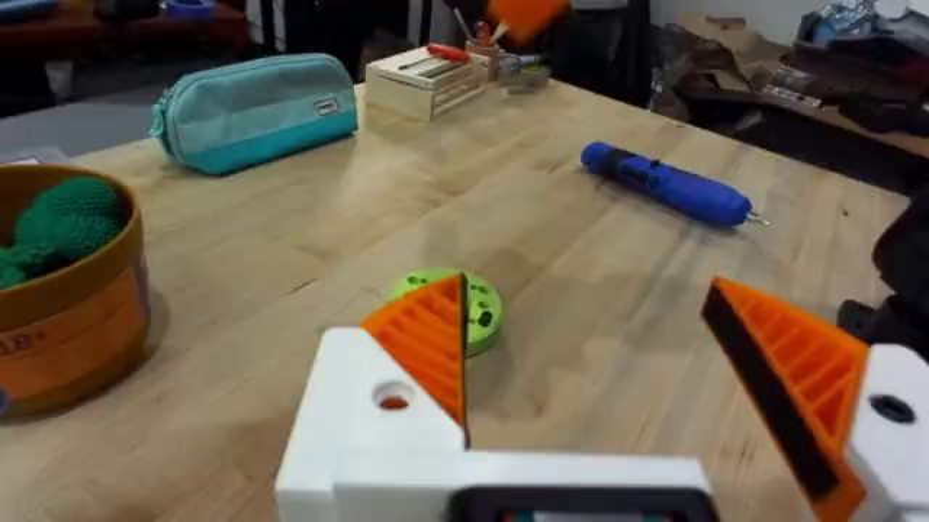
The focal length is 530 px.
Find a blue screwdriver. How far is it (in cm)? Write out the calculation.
Location: (668, 184)
Opposite edges: (581, 153), (747, 215)
Size in the image = sqrt((747 - 581)**2 + (215 - 153)**2) = 177 px
Actual size ~ 20.9 cm
Distance from the camera = focal length * actual size / size in the image = 530 * 20.9 / 177 = 62.6 cm
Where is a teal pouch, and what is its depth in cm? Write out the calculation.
Location: (254, 108)
Opposite edges: (156, 138), (353, 85)
Size in the image = sqrt((353 - 156)**2 + (138 - 85)**2) = 204 px
Actual size ~ 22.8 cm
Distance from the camera = focal length * actual size / size in the image = 530 * 22.8 / 204 = 59.2 cm
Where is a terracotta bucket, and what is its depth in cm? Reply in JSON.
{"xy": [66, 326], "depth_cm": 26.2}
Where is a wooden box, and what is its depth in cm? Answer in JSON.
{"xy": [424, 79], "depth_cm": 73.6}
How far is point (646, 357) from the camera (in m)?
0.421
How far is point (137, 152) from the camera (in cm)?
55.9
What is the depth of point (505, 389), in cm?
37.5
